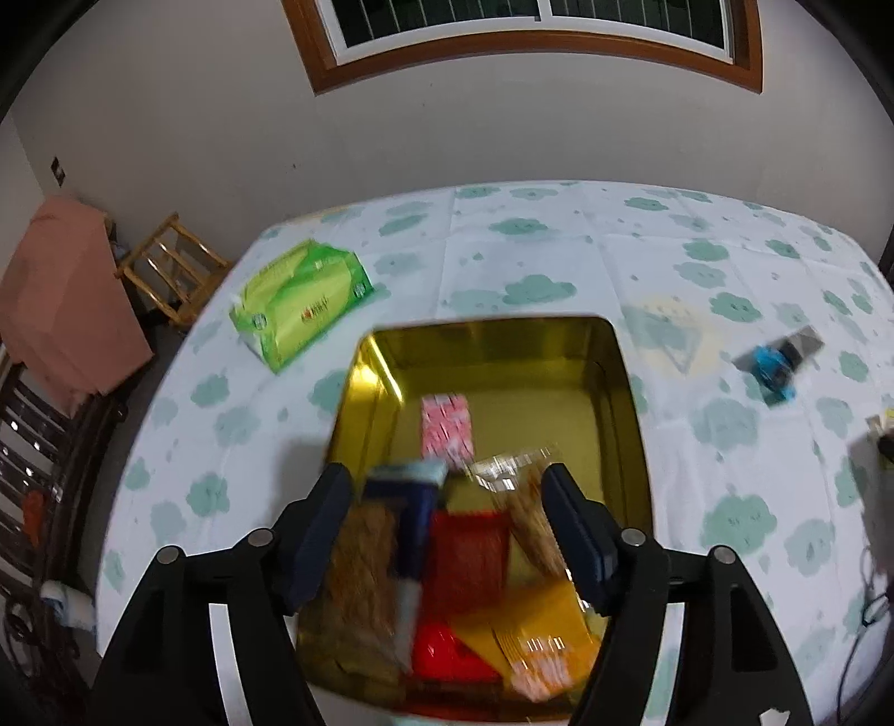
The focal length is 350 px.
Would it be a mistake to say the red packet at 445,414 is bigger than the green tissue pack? yes
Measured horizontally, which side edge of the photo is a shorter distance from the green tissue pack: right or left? left
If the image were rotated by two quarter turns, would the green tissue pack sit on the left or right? right
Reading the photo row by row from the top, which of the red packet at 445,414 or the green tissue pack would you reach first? the green tissue pack
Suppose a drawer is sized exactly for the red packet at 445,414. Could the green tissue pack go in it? no
